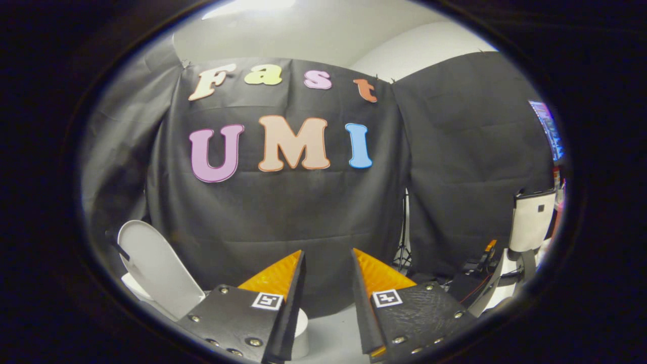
**Question:** What is the distance between the camera and the surface at (386, 242)?
**Answer:** 94.9cm

**Question:** Which object lies further away from the lens, the surface at (405, 225) or the surface at (342, 253)?
**Answer:** the surface at (405, 225)

**Question:** What's the z-distance of the surface at (368, 163) from the camera?
**Answer:** 89.4cm

**Question:** Find the distance between the surface at (257, 202) and the camera.
**Answer:** 71.0cm

